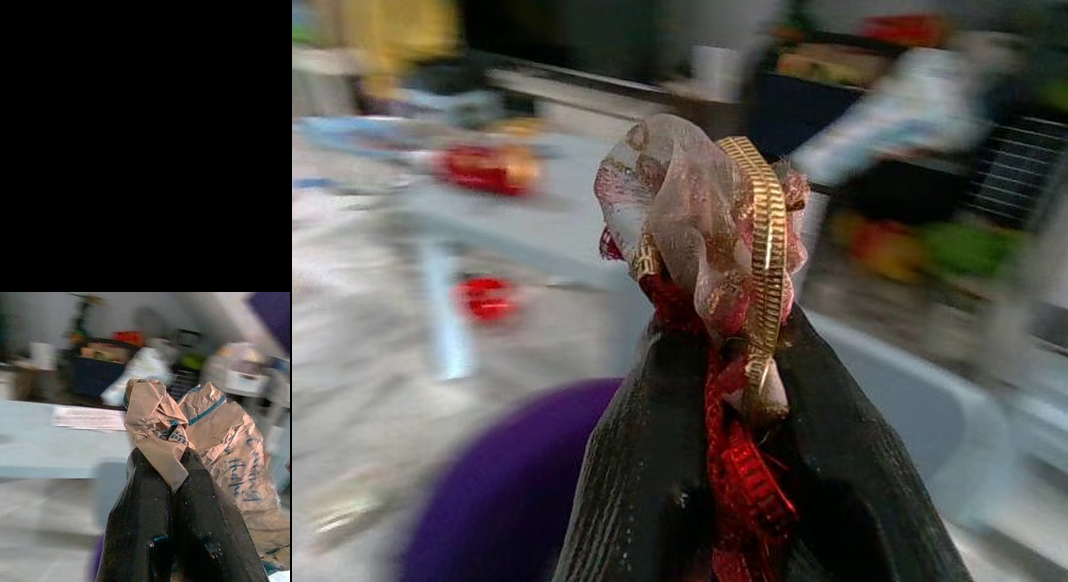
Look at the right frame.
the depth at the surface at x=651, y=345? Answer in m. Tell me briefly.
0.070 m.
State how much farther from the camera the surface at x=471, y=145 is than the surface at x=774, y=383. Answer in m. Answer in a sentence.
The gap is 0.889 m.
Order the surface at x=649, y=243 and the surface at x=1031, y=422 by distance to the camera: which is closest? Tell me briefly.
Closer: the surface at x=649, y=243
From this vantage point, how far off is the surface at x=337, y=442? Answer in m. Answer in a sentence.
The depth is 1.007 m.
